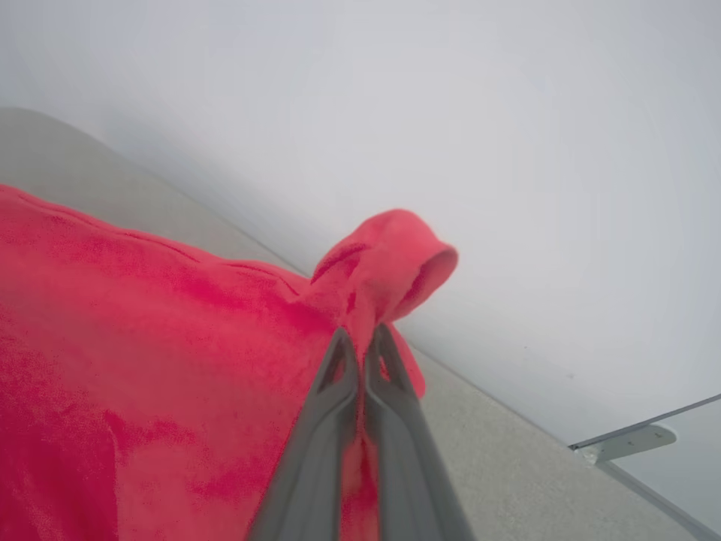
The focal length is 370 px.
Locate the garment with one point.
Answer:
(390, 262)

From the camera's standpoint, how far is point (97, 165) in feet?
1.427

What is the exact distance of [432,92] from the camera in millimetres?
340

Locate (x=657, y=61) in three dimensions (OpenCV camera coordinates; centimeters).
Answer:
(20.2, -14.3, 24.9)

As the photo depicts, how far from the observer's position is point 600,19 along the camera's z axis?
0.247 m

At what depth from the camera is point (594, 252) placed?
377 millimetres

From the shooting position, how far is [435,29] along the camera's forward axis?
0.986ft

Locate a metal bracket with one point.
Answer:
(631, 443)

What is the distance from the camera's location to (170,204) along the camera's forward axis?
16.47 inches

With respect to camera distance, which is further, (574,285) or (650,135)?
(574,285)

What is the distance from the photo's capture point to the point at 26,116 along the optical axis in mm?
472

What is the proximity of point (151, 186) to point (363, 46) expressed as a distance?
288mm

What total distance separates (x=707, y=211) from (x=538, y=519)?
0.967 feet

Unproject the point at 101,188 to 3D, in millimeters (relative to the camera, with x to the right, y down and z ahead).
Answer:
(-297, -93, 413)

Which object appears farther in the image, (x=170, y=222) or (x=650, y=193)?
(x=170, y=222)

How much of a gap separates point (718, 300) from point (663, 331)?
6.2 cm

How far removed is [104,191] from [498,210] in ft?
1.435

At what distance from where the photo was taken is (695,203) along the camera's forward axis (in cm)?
30.3
